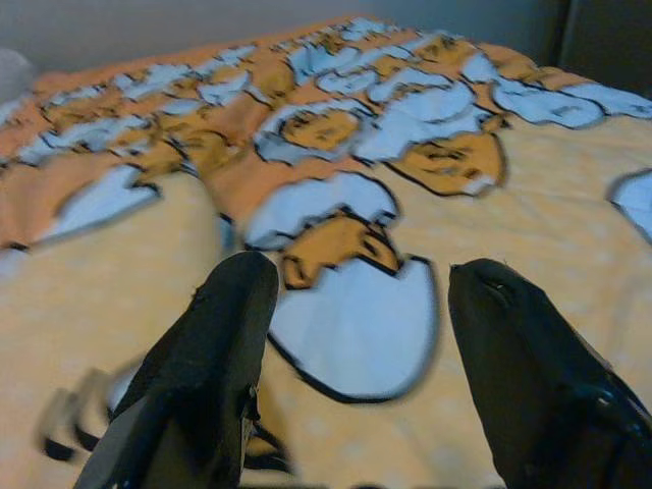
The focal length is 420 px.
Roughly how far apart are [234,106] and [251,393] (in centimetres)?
60.9

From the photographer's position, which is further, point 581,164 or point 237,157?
point 237,157

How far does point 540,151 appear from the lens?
42.0cm

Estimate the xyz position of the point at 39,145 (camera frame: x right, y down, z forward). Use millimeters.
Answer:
(-479, -161, 674)

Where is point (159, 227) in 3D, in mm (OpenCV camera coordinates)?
(-131, -12, 316)

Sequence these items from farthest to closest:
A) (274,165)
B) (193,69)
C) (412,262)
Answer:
(193,69), (274,165), (412,262)

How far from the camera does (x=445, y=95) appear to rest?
0.571 meters

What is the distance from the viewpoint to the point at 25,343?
24.8 cm

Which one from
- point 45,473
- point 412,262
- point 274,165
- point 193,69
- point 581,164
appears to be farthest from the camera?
point 193,69

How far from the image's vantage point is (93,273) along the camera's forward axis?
0.925ft

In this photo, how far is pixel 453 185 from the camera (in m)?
0.394

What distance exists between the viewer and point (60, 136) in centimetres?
69.8

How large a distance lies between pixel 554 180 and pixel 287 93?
1.542 ft

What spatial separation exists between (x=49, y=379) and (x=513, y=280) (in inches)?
9.54

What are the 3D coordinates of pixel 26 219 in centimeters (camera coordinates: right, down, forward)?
(-26.5, -2.1, 35.8)

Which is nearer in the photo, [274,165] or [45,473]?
[45,473]

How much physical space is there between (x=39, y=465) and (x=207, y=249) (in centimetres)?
16.0

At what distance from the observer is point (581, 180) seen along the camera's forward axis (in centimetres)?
37.1

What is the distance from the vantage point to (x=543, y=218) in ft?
1.114

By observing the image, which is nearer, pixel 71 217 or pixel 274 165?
pixel 71 217

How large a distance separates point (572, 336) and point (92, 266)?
304 millimetres

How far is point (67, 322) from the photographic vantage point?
0.823 ft

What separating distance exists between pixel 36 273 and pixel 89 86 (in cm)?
80.1
